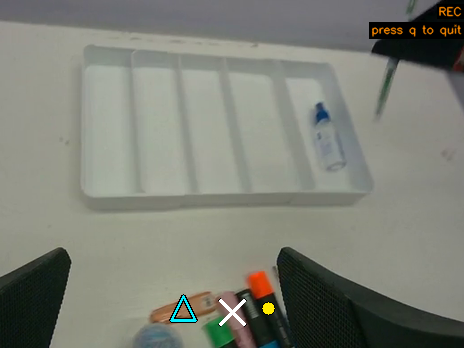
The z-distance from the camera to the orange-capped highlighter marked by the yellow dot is 45.7 centimeters.
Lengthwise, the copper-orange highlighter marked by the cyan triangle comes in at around 8.8 centimeters.
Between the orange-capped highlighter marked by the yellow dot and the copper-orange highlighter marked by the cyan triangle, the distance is 11.3 centimeters.
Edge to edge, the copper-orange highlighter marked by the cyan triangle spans 2.6 centimeters.
